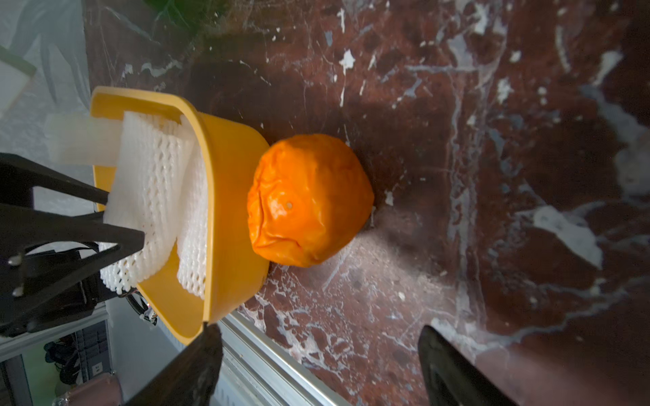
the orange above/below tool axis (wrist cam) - 4.5 centimeters up.
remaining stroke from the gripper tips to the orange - 3.1 centimeters.
